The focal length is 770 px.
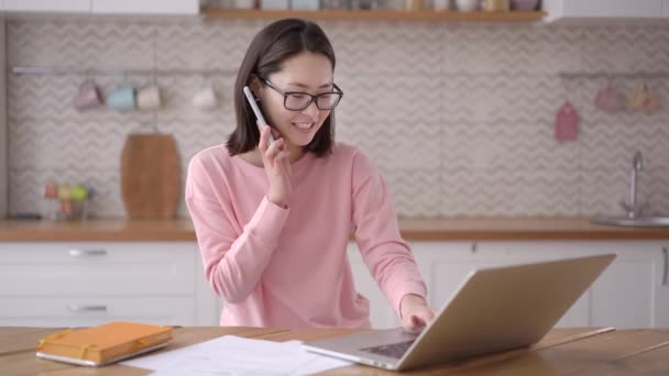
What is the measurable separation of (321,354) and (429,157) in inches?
95.7

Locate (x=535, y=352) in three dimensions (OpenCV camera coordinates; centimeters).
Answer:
(33, 27, 126)

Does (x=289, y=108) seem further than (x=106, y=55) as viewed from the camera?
No

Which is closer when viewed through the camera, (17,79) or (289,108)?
(289,108)

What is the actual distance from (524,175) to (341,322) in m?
2.05

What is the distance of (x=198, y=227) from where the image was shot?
1.69 meters

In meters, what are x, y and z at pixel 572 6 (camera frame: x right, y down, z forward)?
(0.99, -0.76, 3.20)

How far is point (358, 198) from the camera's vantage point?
1796 millimetres

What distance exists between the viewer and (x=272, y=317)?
1.73 m

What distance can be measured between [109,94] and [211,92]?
48 cm

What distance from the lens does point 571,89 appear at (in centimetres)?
358

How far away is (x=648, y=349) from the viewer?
129 cm

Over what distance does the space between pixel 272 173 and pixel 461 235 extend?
4.98 feet

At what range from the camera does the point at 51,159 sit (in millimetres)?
3494

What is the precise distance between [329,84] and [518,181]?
2118 millimetres

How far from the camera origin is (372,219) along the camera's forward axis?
1757 mm

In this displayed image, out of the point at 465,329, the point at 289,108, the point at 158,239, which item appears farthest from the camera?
the point at 158,239

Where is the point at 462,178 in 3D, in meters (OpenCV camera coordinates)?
(0.59, -0.04, 3.57)

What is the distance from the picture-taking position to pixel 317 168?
182cm

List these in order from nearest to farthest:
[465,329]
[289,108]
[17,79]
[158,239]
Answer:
1. [465,329]
2. [289,108]
3. [158,239]
4. [17,79]

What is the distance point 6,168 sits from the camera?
347cm

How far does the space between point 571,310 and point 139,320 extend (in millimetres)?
1693
